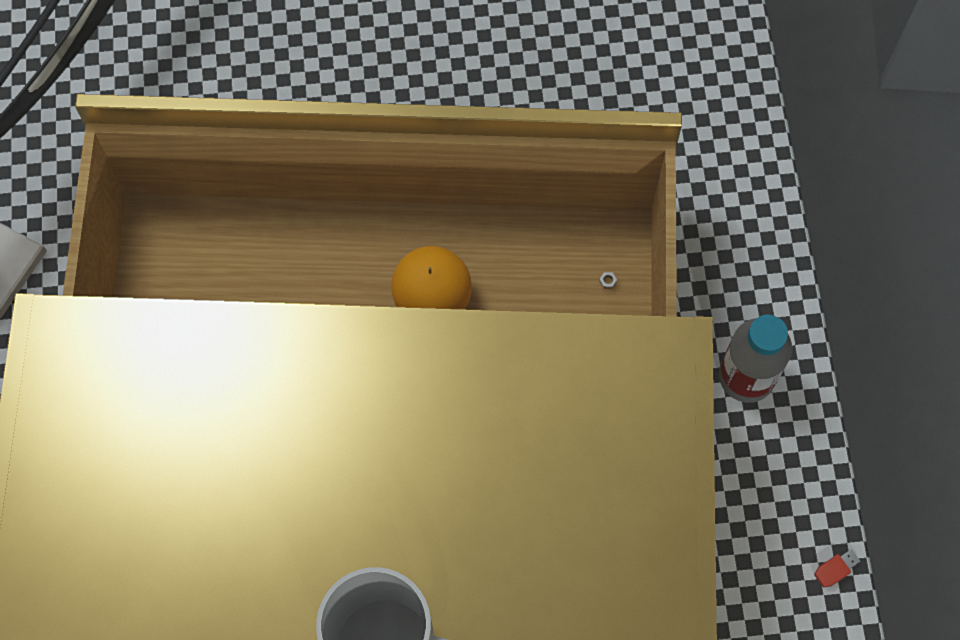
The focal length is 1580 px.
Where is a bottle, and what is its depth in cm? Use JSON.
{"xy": [755, 358], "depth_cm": 125.9}
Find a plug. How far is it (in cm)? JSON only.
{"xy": [836, 568], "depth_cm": 128.3}
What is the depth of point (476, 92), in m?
1.44
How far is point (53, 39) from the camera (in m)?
1.46
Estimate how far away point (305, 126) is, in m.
1.27
